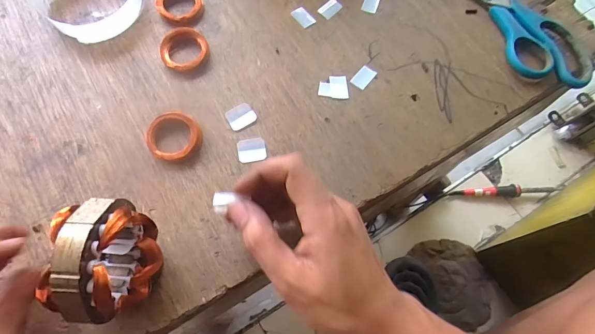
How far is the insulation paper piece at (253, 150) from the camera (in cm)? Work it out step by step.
Edge pixels: (237, 152), (266, 147)
Physical size ≈ 2.5 cm
Apparent size = √((266 − 237)² + (152 − 147)²) = 29 px
Focal length ≈ 360 px
Distance from the camera = focal length × physical size ÷ apparent size = 360 × 2.5 ÷ 29 = 31.0 cm
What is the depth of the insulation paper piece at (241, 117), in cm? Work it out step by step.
Edge pixels: (228, 123), (253, 109)
Physical size ≈ 2.6 cm
Apparent size = √((253 − 228)² + (123 − 109)²) = 29 px
Distance from the camera = focal length × physical size ÷ apparent size = 360 × 2.6 ÷ 29 = 32.3 cm
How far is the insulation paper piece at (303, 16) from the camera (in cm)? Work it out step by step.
Edge pixels: (294, 9), (311, 25)
Physical size ≈ 2.3 cm
Apparent size = √((311 − 294)² + (25 − 9)²) = 23 px
Distance from the camera = focal length × physical size ÷ apparent size = 360 × 2.3 ÷ 23 = 36.0 cm
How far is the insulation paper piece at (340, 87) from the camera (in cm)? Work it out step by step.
Edge pixels: (339, 76), (339, 99)
Physical size ≈ 2.2 cm
Apparent size = 99 − 76 = 23 px
Distance from the camera = focal length × physical size ÷ apparent size = 360 × 2.2 ÷ 23 = 34.4 cm
